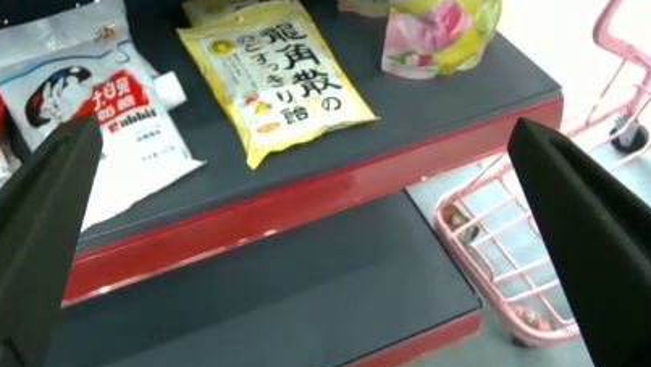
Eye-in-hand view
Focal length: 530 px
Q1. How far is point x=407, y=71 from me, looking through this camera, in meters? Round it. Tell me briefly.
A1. Along the camera's viewing axis, point x=407, y=71 is 0.55 m out.

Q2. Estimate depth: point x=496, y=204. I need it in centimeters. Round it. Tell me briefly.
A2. In camera coordinates, point x=496, y=204 has a depth of 106 cm.

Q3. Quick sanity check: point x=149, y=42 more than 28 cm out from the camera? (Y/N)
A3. Y

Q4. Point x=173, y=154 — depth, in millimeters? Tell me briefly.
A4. Point x=173, y=154 appears at a camera distance of 440 mm.

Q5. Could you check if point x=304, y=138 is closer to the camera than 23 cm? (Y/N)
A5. N

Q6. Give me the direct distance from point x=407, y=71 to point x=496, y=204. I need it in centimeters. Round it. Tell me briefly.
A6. The vector from point x=407, y=71 to point x=496, y=204 has a length of 58 cm.

